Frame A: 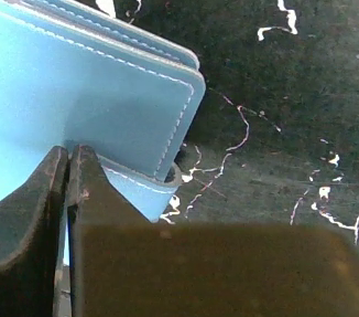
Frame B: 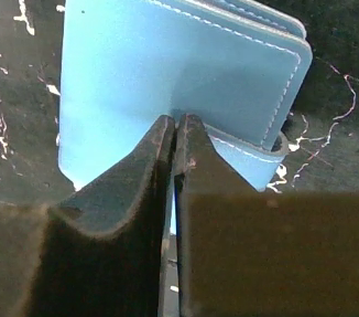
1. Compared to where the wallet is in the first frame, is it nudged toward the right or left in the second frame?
right
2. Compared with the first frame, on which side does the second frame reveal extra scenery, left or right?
left
